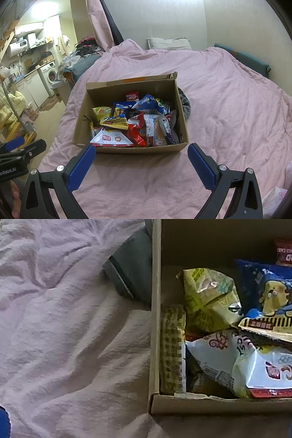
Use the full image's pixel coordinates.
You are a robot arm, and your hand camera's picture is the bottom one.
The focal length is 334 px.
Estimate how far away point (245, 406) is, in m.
0.249
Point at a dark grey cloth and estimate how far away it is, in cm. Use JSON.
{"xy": [132, 268], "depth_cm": 41.7}
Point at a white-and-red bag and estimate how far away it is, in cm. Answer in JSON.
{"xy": [273, 377], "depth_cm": 24.9}
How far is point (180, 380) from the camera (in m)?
0.298
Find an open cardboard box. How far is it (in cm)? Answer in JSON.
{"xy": [287, 401], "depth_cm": 23.4}
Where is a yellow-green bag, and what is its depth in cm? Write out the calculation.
Location: (209, 295)
Edges: (184, 303), (239, 299)
Apparent size = √((239 − 184)² + (303 − 299)²) = 55 px
Physical size ≈ 5.2 cm
Depth = focal length × physical size / apparent size = 334 × 5.2 / 55 = 31.6 cm
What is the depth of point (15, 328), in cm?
36.8
